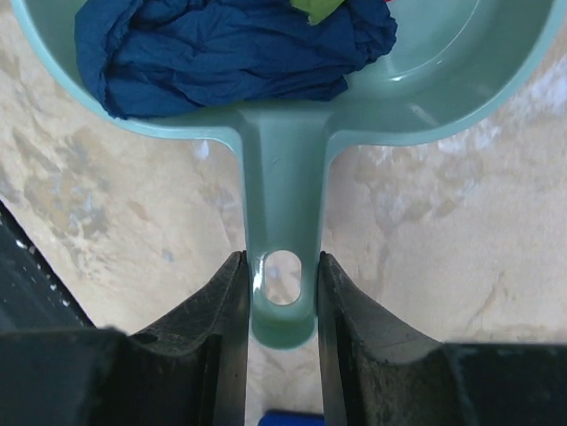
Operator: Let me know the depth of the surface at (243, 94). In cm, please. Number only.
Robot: 11.5
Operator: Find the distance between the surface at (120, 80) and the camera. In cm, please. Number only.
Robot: 10.7
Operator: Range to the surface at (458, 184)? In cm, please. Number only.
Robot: 16.8
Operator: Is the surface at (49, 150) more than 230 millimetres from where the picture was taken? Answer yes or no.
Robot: no
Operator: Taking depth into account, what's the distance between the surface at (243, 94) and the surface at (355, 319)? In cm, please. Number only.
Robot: 6.8
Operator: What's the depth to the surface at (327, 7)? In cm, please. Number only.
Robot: 9.9
